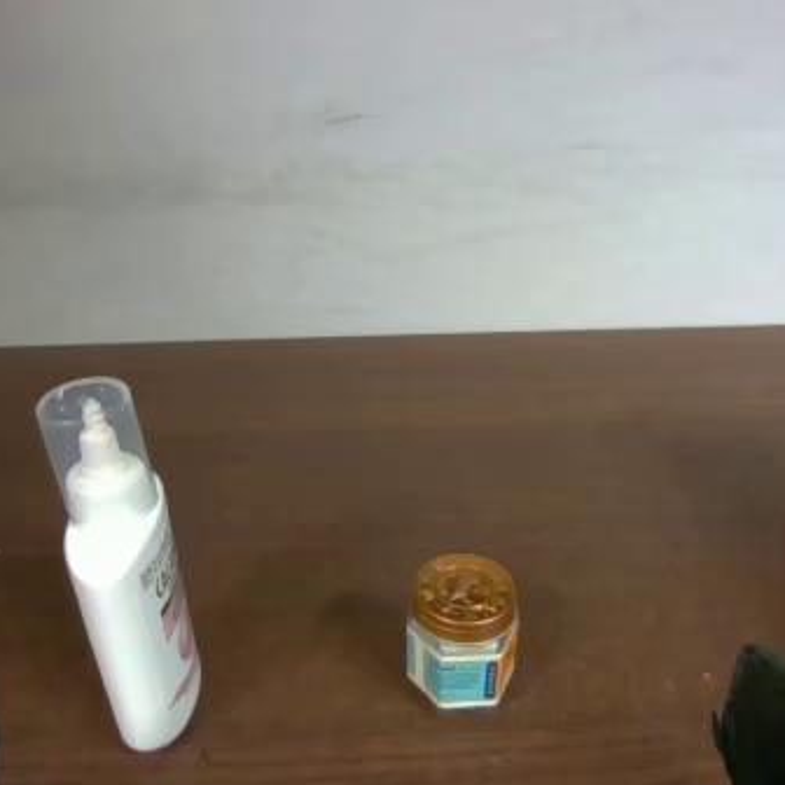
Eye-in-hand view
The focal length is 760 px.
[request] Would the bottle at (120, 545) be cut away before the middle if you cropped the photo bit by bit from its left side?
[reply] yes
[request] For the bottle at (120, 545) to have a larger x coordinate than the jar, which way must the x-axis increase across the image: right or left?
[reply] left
